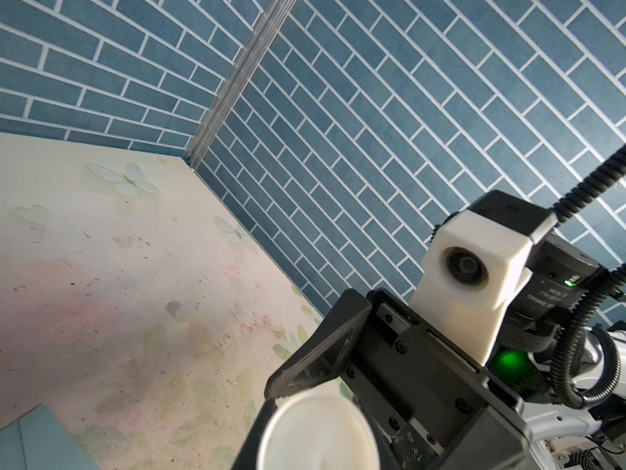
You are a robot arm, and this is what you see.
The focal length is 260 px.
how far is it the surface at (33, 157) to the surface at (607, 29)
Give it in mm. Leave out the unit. 961
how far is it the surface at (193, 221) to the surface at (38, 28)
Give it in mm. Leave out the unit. 322
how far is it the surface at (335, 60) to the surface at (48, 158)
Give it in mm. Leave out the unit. 571
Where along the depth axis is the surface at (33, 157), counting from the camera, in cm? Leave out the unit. 40.5
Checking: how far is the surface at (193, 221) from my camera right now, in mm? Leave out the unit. 567
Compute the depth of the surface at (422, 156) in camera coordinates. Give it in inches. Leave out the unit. 23.8
